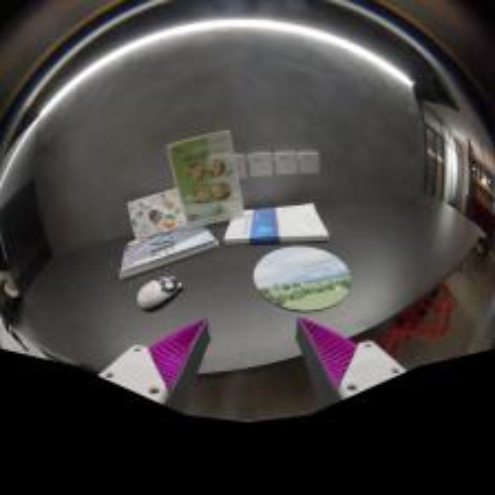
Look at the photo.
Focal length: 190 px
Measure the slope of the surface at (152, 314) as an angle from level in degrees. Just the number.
0
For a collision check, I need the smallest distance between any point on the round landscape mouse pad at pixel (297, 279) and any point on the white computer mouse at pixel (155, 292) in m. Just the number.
0.16
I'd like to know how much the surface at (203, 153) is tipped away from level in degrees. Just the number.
89
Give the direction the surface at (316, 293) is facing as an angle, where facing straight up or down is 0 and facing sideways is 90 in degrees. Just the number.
1
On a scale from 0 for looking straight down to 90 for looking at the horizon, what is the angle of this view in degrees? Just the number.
60
